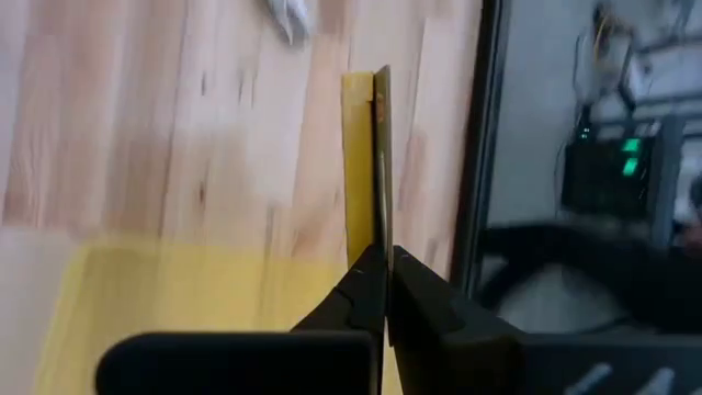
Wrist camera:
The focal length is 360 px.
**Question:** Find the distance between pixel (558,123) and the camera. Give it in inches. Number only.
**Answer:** 103.8

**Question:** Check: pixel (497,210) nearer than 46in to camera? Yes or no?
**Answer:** No.

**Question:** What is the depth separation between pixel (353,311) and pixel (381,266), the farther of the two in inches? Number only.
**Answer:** 0.9

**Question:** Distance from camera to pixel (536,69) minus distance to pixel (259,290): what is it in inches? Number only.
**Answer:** 83.2

